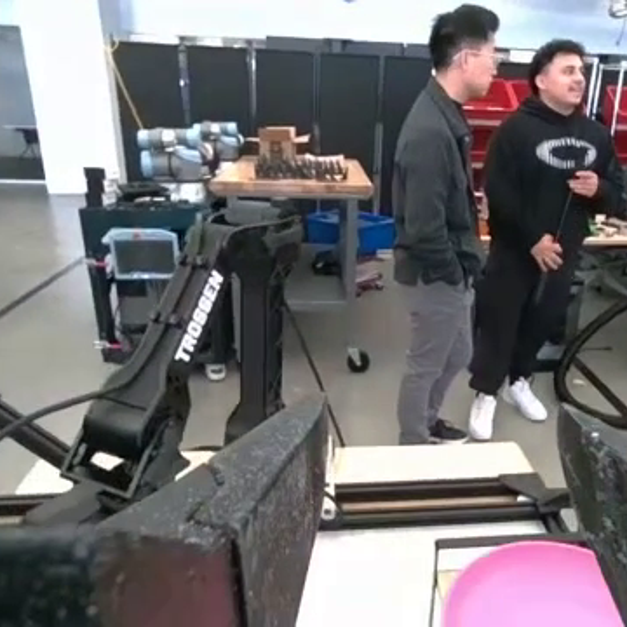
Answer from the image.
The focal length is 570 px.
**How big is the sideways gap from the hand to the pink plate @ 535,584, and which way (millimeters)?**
right by 99 mm

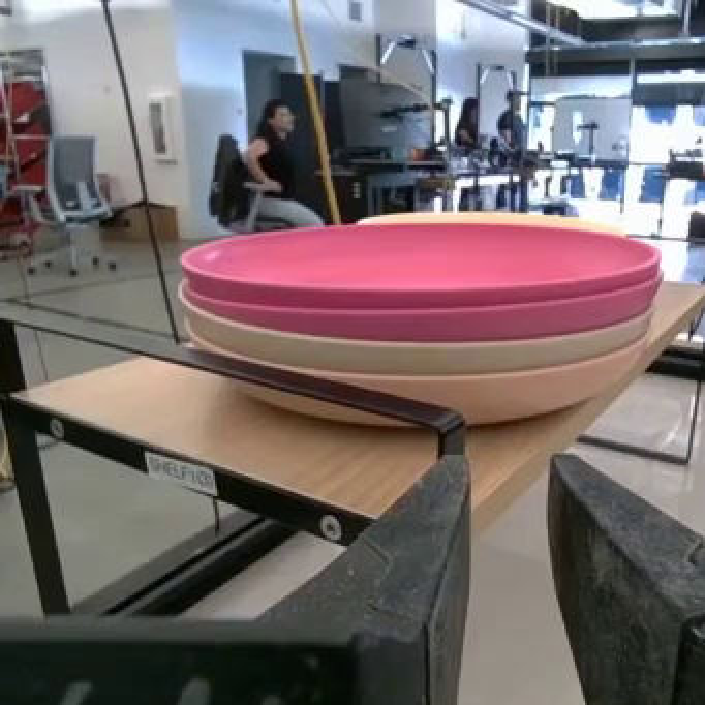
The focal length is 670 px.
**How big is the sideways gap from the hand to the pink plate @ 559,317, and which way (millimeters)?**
right by 25 mm

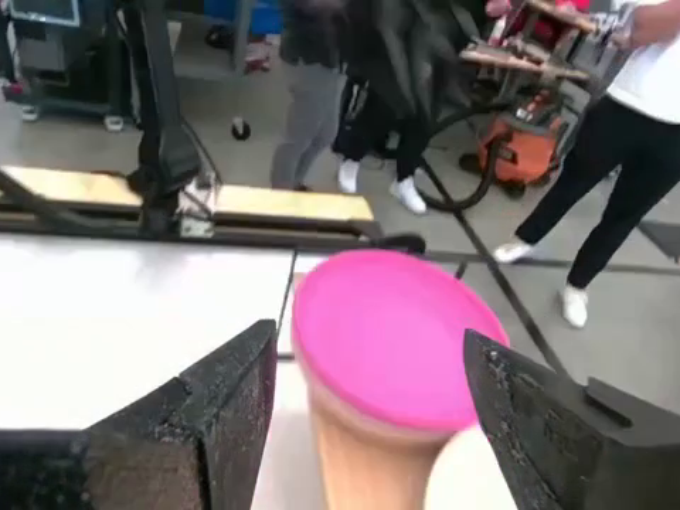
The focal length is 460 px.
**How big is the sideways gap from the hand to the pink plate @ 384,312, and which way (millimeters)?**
right by 46 mm

